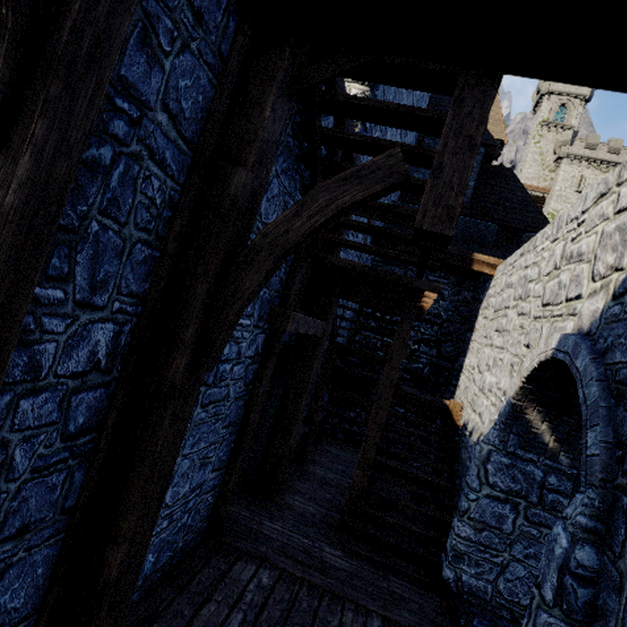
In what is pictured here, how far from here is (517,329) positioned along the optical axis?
7167 millimetres

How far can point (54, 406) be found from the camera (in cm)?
225

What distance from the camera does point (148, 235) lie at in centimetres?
253

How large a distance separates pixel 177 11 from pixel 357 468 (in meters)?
6.78

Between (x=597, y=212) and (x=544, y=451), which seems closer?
(x=597, y=212)

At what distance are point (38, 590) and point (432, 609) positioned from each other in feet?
16.8

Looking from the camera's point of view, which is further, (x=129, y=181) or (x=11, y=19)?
(x=129, y=181)

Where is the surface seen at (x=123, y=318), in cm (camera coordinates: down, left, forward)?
(2, 115, 256)

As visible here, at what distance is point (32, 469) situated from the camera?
7.37ft

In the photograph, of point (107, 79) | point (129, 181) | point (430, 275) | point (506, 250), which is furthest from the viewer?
point (506, 250)

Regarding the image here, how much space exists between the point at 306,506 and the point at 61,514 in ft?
18.8

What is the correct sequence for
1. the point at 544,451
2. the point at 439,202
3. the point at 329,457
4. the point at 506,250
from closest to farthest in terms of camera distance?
1. the point at 439,202
2. the point at 544,451
3. the point at 329,457
4. the point at 506,250

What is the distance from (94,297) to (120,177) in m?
0.65

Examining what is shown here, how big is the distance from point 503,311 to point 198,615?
7.28 metres

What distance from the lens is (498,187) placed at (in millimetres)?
17331

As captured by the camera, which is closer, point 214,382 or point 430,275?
point 214,382

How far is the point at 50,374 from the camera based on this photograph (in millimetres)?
2158

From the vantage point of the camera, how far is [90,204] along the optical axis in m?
2.05

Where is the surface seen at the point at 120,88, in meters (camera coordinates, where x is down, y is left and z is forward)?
(-1.09, 0.93, 1.99)

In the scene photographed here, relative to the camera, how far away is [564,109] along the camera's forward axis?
54938 millimetres

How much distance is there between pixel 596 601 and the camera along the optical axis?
3.01m

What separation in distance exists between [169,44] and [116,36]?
1.48 feet

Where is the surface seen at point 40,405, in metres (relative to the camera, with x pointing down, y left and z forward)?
(0.45, 1.38, 2.16)
